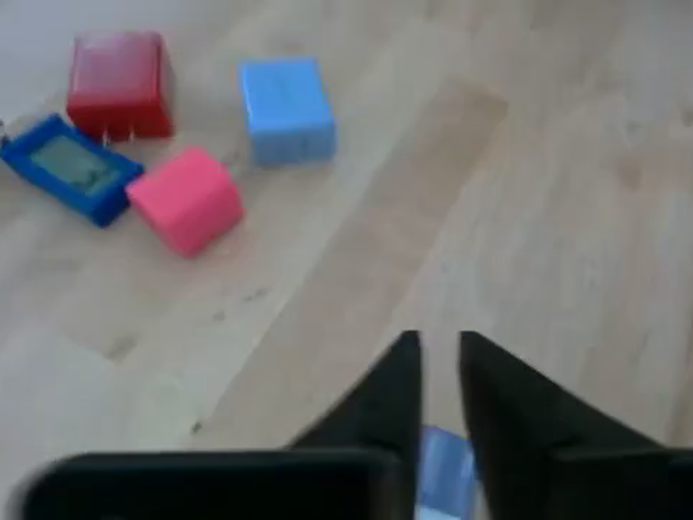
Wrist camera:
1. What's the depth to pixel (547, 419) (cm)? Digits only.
6.2
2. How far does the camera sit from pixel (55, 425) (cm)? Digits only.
20.0
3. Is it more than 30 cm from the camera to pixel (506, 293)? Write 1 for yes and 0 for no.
0
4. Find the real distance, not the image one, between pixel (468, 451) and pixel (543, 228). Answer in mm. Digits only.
128
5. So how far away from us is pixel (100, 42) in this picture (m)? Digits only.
0.272
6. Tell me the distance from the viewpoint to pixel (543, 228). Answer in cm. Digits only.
25.0
